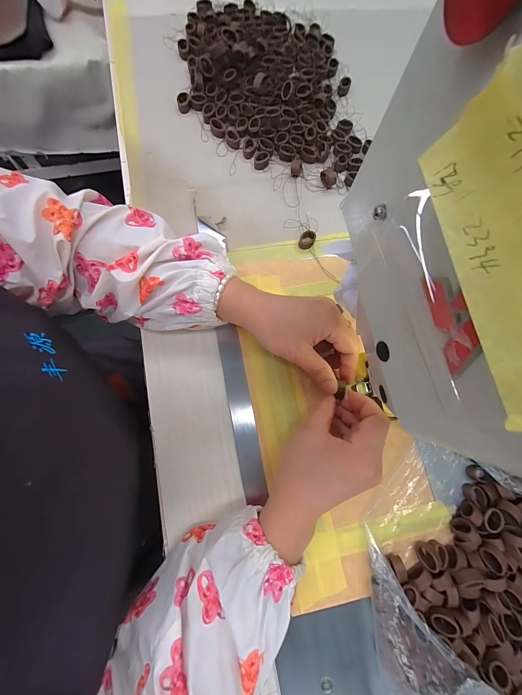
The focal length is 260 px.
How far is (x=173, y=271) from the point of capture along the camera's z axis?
0.22 meters

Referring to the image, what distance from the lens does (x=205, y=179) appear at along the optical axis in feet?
1.04

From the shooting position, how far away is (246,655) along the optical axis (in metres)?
0.15

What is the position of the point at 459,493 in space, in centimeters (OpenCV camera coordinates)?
(19.4, 14.4, 24.9)

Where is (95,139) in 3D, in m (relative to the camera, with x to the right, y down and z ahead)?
(-0.342, -0.429, 0.559)

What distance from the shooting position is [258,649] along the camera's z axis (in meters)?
0.16

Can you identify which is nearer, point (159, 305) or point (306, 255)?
point (159, 305)

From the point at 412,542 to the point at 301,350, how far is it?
8.21 inches

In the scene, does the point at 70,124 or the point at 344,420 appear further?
the point at 70,124

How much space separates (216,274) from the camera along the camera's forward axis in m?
0.22

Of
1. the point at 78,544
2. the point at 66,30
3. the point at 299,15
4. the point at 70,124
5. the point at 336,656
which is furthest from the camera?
the point at 70,124

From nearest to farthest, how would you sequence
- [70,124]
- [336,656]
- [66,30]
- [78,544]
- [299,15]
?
[78,544]
[336,656]
[299,15]
[66,30]
[70,124]

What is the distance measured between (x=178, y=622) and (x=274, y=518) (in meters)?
0.09

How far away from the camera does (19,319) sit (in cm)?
17.8

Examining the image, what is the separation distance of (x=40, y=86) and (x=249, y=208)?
1.620 feet

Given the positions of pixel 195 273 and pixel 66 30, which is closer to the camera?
pixel 195 273

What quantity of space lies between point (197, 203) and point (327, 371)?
244 mm

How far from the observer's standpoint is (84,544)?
0.562 ft

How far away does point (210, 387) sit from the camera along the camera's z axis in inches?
10.59

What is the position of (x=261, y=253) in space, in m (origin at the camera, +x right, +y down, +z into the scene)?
(0.001, -0.106, 0.301)

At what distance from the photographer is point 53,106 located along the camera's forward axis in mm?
502

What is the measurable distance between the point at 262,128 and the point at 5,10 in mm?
565

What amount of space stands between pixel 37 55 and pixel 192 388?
0.64 m
